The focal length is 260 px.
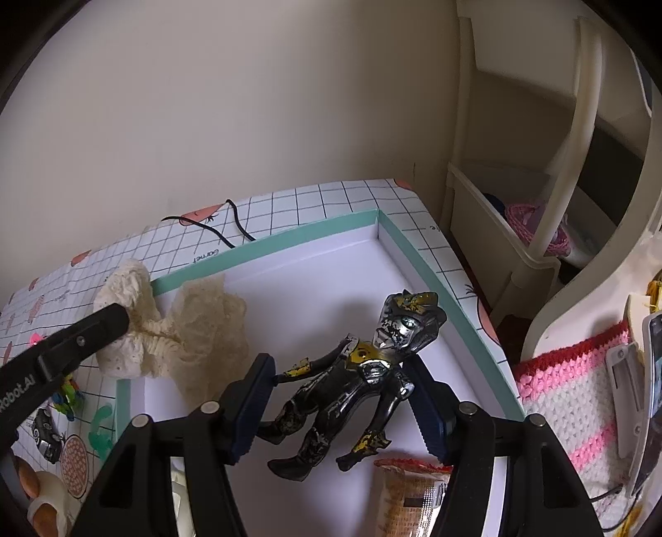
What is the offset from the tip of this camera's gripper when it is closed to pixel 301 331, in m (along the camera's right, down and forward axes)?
(-0.023, -0.009, 0.038)

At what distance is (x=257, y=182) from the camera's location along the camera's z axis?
326 mm

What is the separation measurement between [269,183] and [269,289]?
21.1cm

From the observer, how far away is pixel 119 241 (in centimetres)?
28.2

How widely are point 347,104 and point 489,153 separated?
0.728 ft

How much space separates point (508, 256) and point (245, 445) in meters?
0.27

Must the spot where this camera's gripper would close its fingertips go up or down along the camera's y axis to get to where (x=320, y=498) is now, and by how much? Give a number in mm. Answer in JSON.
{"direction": "down", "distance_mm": 73}

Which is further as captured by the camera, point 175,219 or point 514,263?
point 175,219

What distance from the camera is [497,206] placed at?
30.1cm

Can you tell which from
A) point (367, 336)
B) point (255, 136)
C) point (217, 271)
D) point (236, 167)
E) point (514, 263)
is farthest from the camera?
point (236, 167)

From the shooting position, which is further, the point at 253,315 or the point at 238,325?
the point at 253,315

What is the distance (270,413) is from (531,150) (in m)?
0.51

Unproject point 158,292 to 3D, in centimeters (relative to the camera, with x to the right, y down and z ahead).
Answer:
(-15.1, 0.1, 17.9)

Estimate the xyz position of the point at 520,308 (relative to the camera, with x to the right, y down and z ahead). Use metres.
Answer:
(0.204, 0.020, 0.227)

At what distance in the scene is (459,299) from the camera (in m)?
0.18

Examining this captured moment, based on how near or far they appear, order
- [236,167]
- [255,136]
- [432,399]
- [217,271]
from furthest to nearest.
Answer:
1. [236,167]
2. [255,136]
3. [217,271]
4. [432,399]

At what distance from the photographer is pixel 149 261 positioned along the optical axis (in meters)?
0.24

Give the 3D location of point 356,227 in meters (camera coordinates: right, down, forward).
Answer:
(0.017, -0.052, 0.205)

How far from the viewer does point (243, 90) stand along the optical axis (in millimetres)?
222

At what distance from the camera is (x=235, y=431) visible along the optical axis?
0.218 feet

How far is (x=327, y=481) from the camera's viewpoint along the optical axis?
0.11m

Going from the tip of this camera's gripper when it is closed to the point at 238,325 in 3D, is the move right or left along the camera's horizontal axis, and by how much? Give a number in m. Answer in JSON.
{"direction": "left", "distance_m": 0.054}

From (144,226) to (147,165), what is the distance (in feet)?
0.37

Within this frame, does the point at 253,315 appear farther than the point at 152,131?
No

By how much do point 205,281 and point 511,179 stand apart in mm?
449

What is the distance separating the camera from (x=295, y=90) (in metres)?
0.23

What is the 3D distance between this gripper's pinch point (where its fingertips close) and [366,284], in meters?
0.07
